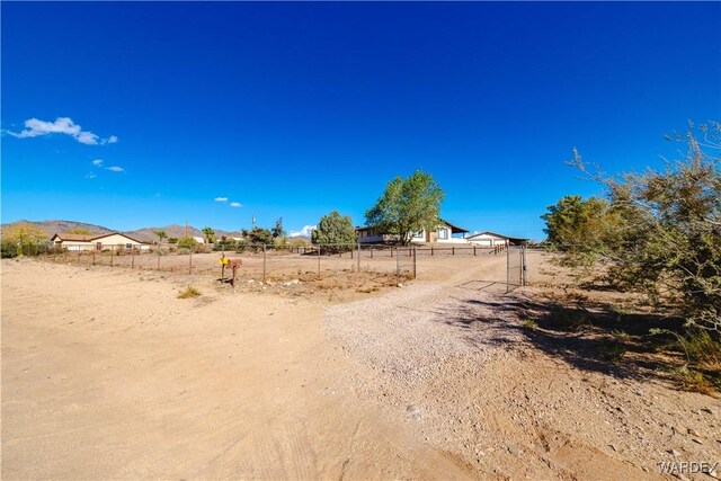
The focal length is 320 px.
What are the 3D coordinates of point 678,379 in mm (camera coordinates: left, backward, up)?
(-4225, -4211, -1839)

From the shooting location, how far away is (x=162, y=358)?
233 inches

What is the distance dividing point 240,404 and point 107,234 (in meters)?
96.4

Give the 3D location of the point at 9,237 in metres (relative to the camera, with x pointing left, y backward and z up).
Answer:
(54.65, -49.41, 0.53)

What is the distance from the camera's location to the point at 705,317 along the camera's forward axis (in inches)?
179

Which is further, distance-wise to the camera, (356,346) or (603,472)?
(356,346)

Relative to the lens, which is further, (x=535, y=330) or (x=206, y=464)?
(x=535, y=330)

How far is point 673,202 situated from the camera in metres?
5.04

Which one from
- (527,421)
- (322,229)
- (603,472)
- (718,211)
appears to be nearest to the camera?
(603,472)

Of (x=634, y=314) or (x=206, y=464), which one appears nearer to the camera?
(x=206, y=464)

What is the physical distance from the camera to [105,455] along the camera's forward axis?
10.5 feet

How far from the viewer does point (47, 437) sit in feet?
11.5

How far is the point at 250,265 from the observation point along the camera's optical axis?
81.4 feet

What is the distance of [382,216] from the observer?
46.1 meters

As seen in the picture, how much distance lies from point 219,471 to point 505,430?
290 centimetres

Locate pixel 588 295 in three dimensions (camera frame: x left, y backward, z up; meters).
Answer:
(-7.41, -10.30, -1.79)

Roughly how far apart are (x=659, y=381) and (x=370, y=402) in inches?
152

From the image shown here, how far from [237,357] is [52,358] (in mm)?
3481

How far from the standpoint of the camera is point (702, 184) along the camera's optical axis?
4754mm

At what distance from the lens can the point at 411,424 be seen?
363cm

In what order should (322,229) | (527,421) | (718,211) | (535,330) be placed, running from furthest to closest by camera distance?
(322,229) → (535,330) → (718,211) → (527,421)

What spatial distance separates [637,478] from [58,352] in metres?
9.11

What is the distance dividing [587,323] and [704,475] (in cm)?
493
